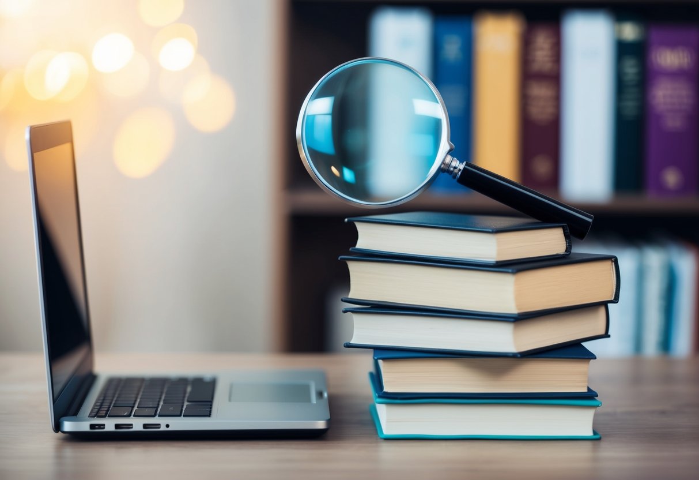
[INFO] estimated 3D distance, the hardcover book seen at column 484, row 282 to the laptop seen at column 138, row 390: 32 cm
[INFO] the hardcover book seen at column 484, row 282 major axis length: 22 cm
